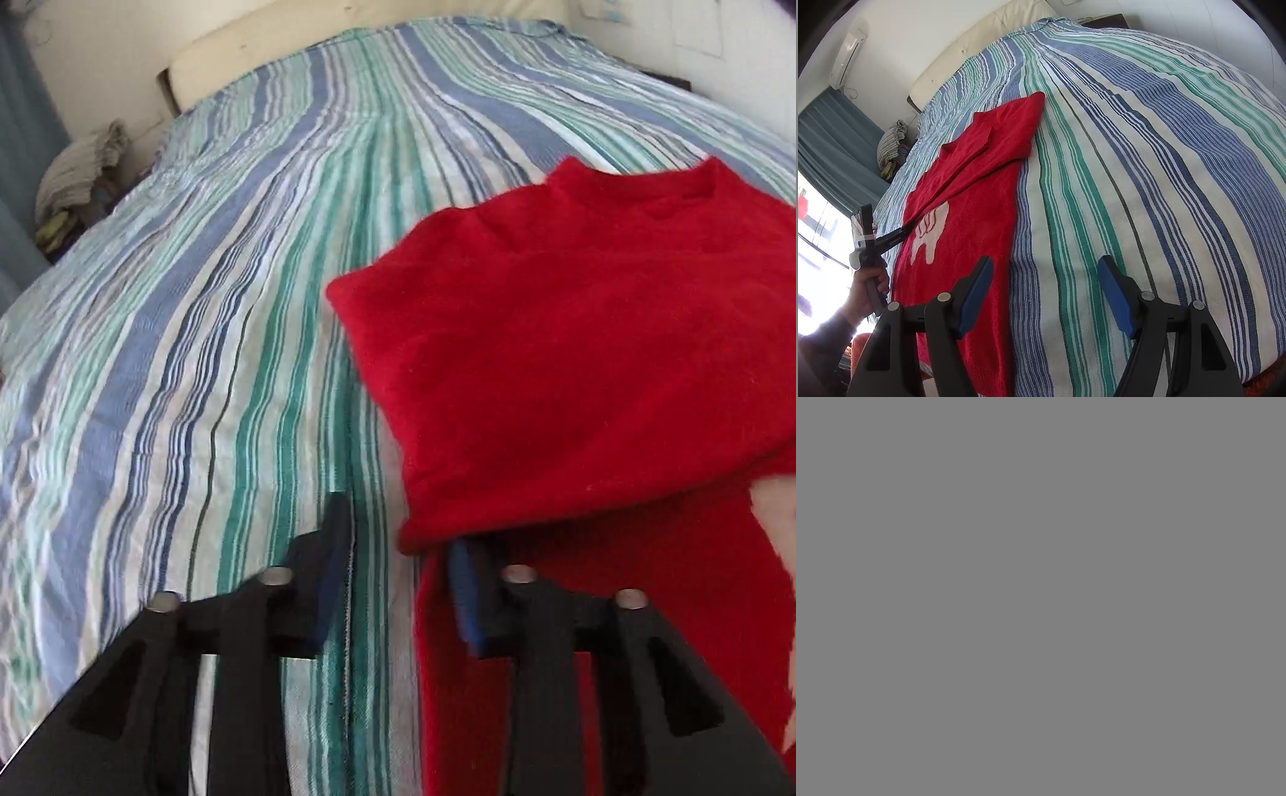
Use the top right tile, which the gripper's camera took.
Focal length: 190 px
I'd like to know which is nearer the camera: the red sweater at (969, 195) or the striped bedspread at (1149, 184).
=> striped bedspread
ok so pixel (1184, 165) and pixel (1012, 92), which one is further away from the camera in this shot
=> pixel (1012, 92)
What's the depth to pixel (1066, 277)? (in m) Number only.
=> 0.119
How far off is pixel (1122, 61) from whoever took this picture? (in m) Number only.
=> 0.207
